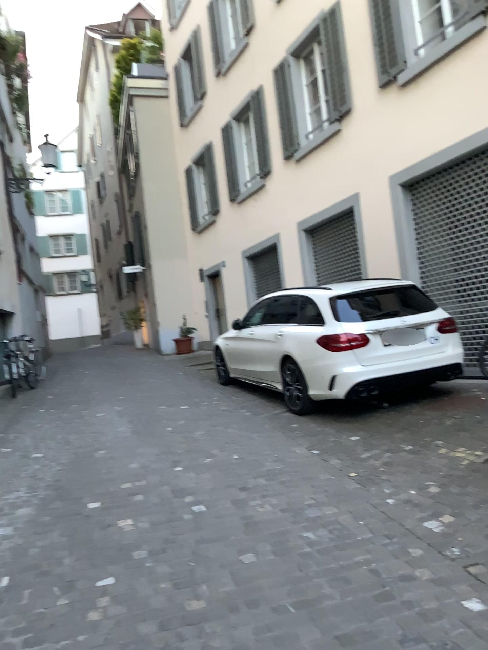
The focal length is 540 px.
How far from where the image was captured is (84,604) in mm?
2559

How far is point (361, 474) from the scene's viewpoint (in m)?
3.99

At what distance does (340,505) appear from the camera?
3.48 meters

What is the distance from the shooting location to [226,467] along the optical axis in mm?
4406

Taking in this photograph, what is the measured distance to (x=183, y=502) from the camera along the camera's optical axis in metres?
3.70

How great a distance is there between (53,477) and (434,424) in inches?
129

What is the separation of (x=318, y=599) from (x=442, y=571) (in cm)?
64

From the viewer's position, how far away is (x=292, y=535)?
3.09 metres

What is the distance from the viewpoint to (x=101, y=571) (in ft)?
9.36

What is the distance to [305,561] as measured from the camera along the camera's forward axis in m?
2.78

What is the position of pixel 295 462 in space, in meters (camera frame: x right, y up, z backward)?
(0.42, -1.17, -4.41)

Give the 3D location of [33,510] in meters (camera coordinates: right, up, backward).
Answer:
(-1.46, -1.34, -3.78)

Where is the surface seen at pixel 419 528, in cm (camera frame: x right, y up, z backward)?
(100, -119, -307)

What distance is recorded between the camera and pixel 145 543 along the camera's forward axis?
10.3 ft
